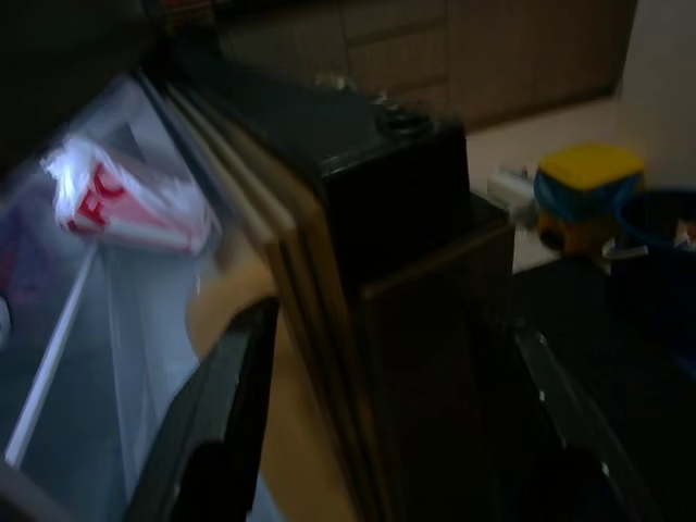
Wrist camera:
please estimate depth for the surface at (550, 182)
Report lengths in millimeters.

1208

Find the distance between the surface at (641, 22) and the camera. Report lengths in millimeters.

1041

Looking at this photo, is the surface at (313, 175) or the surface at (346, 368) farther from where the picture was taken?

surface at (346, 368)

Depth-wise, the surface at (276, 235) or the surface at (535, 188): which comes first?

surface at (276, 235)

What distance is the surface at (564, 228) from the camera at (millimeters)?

1232

